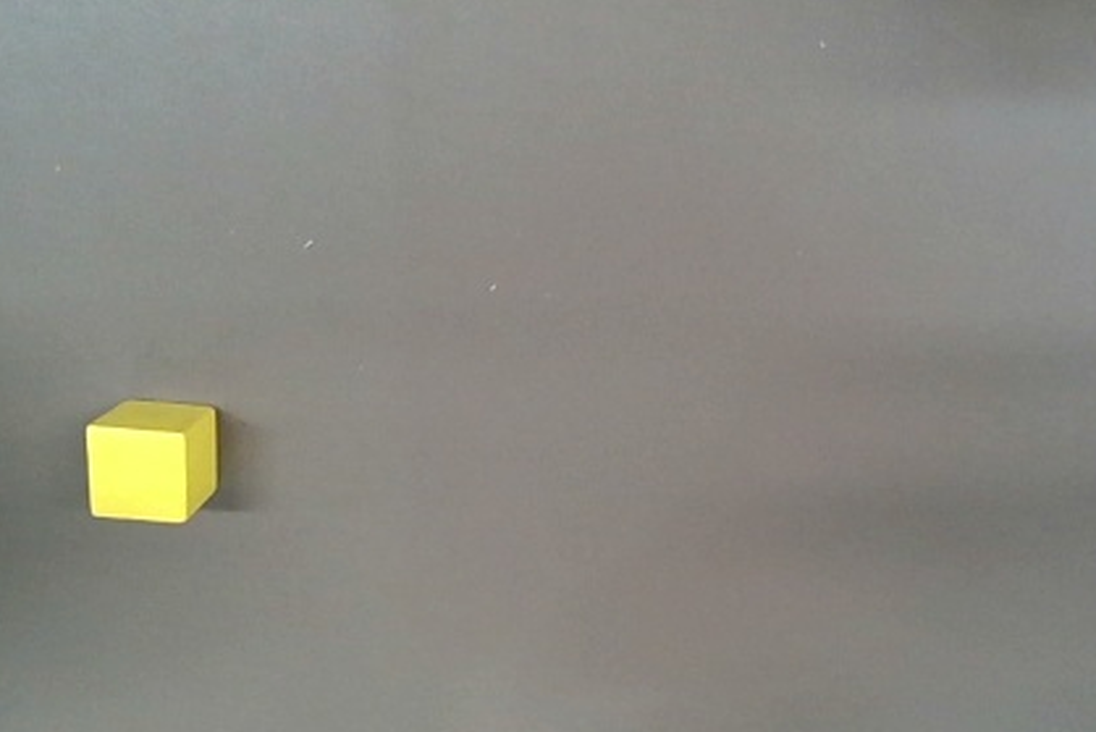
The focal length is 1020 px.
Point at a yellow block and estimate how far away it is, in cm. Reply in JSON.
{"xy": [153, 452], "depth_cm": 50.8}
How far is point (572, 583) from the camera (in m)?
0.591
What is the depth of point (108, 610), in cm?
58.6
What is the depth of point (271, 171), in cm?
51.8
